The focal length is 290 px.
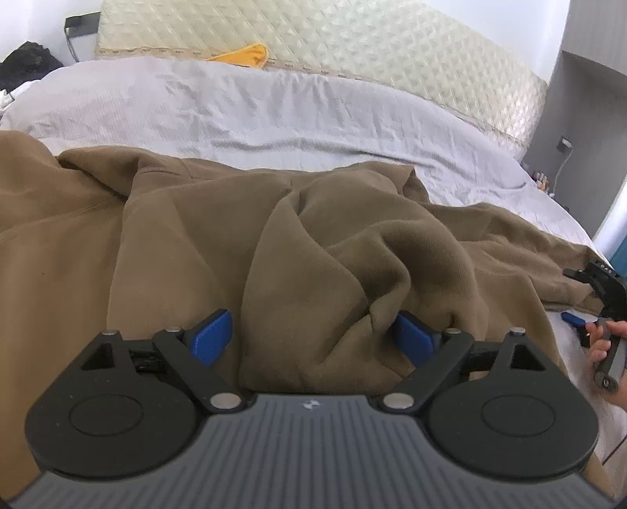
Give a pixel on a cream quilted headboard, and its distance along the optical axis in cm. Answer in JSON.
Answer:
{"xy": [372, 51], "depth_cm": 81.1}

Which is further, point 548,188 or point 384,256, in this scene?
point 548,188

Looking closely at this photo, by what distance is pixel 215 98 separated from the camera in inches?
20.46

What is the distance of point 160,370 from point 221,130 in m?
0.51

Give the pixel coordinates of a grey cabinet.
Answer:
(580, 118)

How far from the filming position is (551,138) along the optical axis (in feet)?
3.77

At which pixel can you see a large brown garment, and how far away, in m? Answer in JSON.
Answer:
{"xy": [243, 251], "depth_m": 0.212}

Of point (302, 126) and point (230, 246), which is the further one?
point (302, 126)

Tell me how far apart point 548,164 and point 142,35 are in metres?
2.01

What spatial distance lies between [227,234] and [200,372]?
0.16 m

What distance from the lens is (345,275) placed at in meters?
0.13

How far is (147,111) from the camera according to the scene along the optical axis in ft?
1.54

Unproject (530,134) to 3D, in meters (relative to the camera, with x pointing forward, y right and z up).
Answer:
(1.090, 1.083, 0.562)

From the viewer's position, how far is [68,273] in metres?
0.18

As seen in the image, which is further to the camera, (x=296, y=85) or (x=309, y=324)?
(x=296, y=85)

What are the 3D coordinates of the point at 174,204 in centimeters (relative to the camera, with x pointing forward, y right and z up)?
(20.8, -10.8, 3.2)

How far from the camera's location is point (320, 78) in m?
0.58

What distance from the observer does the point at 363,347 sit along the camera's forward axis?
0.385 ft

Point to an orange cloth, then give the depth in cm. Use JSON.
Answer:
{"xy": [251, 53], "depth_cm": 70.5}

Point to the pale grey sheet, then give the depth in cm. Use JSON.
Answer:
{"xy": [274, 114], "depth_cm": 54.9}

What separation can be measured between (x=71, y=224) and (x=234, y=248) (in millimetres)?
193

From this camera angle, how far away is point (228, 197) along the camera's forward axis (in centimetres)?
24.2
